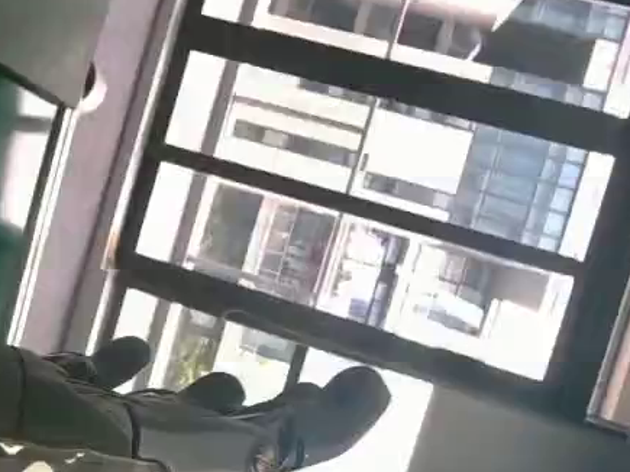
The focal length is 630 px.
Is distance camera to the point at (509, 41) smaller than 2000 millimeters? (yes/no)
No.
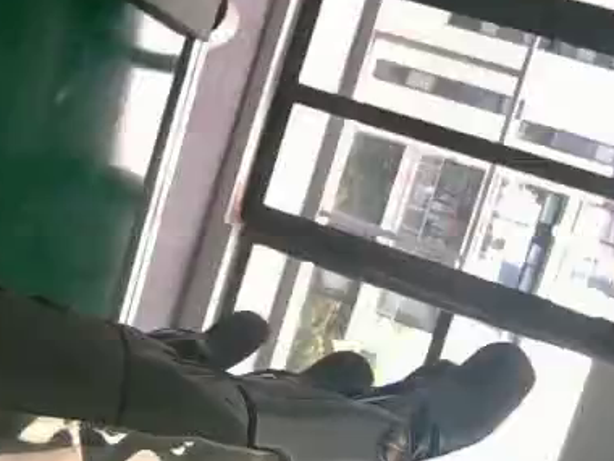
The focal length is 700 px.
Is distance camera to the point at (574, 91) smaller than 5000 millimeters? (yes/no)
Yes.
